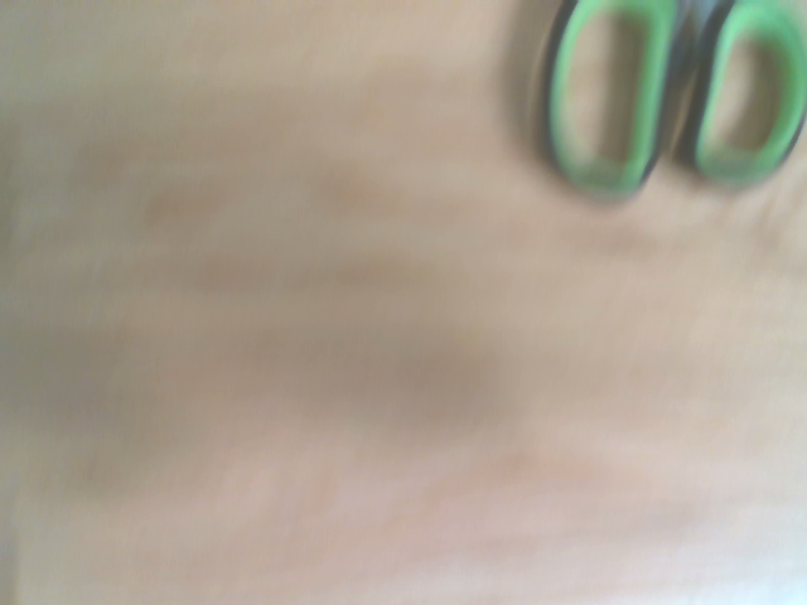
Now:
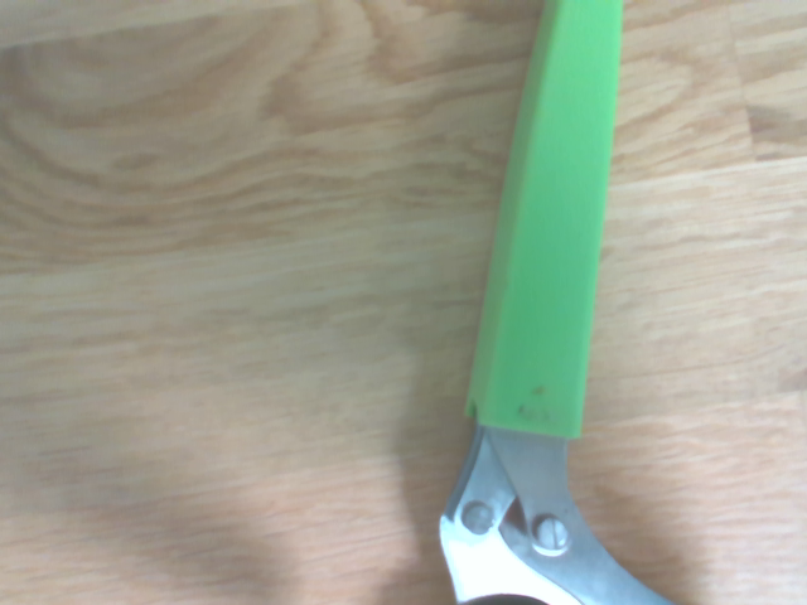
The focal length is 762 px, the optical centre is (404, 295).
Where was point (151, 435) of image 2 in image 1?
out of view
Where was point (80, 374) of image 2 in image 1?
out of view
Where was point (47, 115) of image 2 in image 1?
out of view
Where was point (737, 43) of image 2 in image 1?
out of view
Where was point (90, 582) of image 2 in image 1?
out of view
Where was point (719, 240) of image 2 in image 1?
out of view
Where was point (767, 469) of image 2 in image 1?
out of view
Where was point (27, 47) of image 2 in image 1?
out of view
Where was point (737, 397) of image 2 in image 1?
out of view
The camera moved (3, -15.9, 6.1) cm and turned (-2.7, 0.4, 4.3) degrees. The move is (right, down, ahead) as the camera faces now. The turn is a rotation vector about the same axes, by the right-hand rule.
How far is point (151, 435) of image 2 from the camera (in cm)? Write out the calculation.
In image 1: out of view, so can't triangulate
Depth by eye ≈ 16.0 cm
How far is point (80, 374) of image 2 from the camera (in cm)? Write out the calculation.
In image 1: out of view, so can't triangulate
Depth by eye ≈ 16.2 cm
